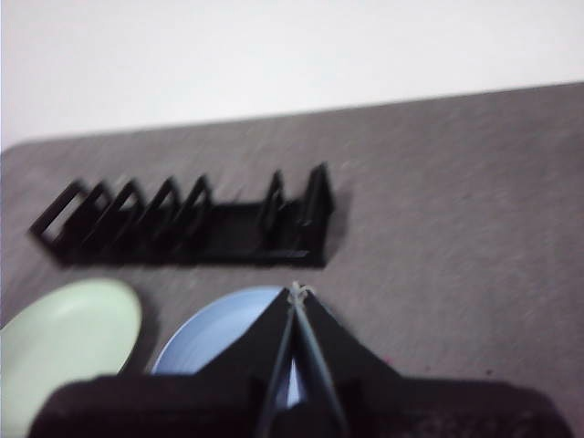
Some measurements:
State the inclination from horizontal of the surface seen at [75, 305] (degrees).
40

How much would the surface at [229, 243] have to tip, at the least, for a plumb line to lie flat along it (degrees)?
88

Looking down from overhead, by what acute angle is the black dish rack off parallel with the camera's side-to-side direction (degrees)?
12

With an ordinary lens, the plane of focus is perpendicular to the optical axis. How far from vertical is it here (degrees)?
41

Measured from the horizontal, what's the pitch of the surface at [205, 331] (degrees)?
52

